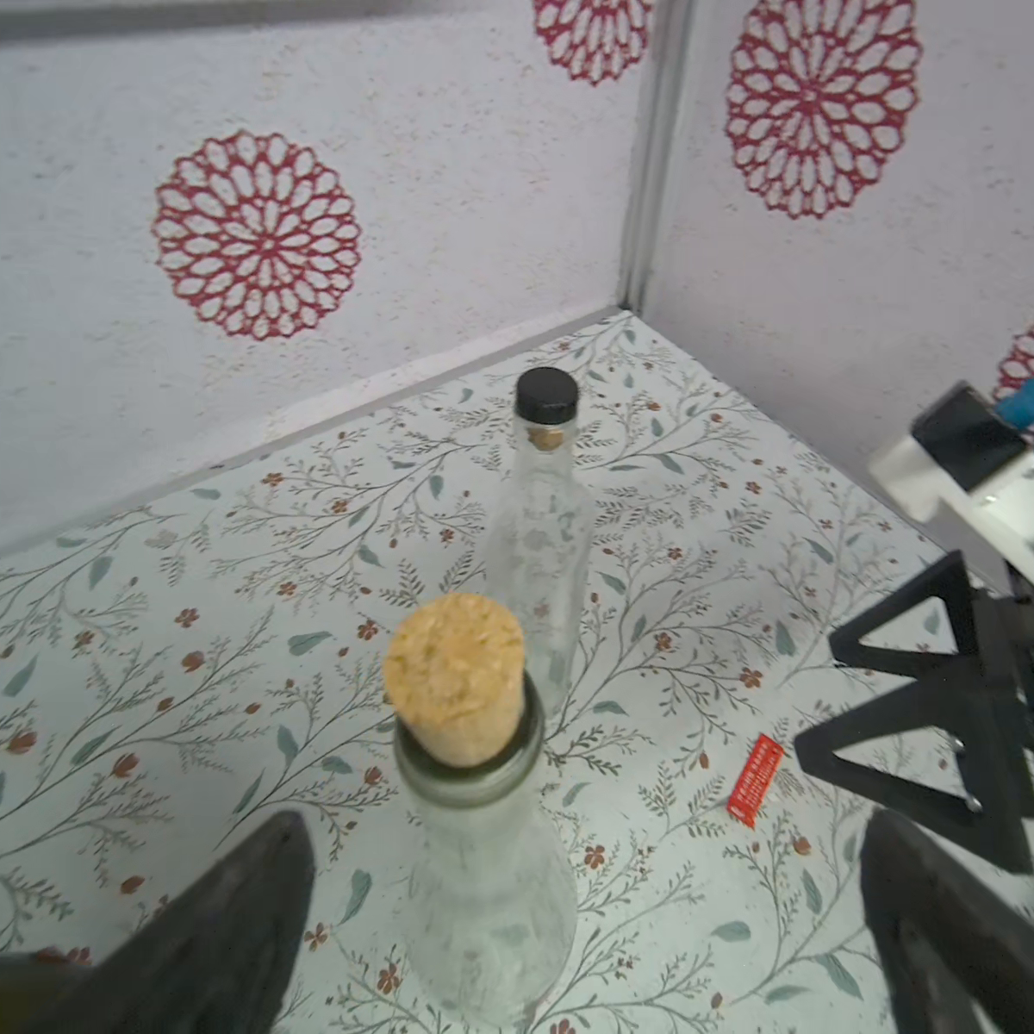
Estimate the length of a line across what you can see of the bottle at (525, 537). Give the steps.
True size: about 5.5 cm
Opposite edges: (489, 533), (589, 546)
Apparent size = sqrt((589 - 489)^2 + (546 - 533)^2) = 101 px
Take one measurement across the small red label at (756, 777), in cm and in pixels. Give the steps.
True size: about 5.9 cm
Opposite edges: (739, 820), (771, 740)
Apparent size = sqrt((771 - 739)^2 + (820 - 740)^2) = 86 px
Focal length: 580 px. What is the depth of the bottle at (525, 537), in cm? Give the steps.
Depth = focal length * true size / apparent size = 580 * 5.5 / 101 = 31.6 cm
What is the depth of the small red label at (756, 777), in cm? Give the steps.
Depth = focal length * true size / apparent size = 580 * 5.9 / 86 = 39.8 cm
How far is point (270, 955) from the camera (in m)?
0.082
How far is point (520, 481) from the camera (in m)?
0.290
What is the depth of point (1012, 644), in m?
0.202
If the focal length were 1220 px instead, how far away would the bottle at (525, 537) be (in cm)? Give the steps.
Depth = focal length * true size / apparent size = 1220 * 5.5 / 101 = 66.4 cm
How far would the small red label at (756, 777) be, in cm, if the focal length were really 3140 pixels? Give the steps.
Depth = focal length * true size / apparent size = 3140 * 5.9 / 86 = 215.4 cm
